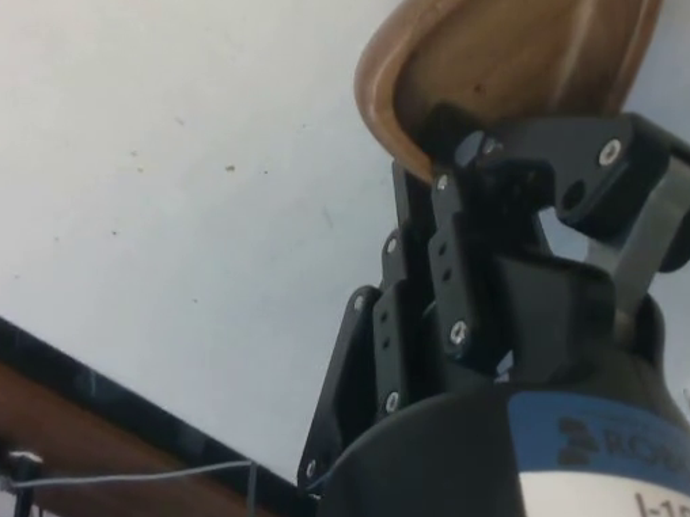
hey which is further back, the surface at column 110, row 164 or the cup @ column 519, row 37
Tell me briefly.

The surface at column 110, row 164.

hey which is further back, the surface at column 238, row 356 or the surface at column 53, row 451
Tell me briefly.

The surface at column 53, row 451.

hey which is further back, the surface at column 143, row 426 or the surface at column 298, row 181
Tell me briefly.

The surface at column 143, row 426.

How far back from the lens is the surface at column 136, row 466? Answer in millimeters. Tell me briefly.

About 878mm.

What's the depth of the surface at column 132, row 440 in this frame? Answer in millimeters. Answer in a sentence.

The depth is 843mm.

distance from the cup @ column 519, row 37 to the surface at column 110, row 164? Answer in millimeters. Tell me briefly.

Estimated: 251mm.

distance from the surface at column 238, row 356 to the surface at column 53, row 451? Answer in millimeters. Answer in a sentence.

They're about 464mm apart.

